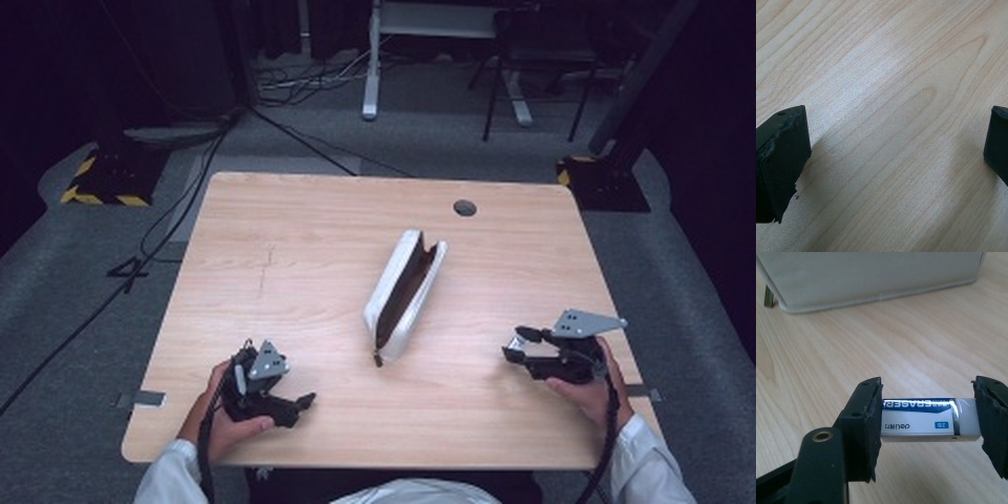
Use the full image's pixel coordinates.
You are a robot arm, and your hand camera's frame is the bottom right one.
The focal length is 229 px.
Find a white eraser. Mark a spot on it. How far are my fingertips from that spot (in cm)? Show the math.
Where the fingertips would meet: at (928, 391), depth: about 11.2 cm
White eraser: at (926, 421), depth: about 9.5 cm
Ahead = object depth - fingertip depth = 9.5 - 11.2 = -1.7 cm
Right of the fingertips: about -0.2 cm
Down from the fingertips: about 1.2 cm
Total distance = sqrt(ahead^2 + right^2 + down^2) = sqrt((-1.7)^2 + (-0.2)^2 + 1.2^2) = 2.1 cm
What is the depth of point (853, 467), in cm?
7.2
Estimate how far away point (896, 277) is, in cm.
21.6
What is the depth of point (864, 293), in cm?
22.1
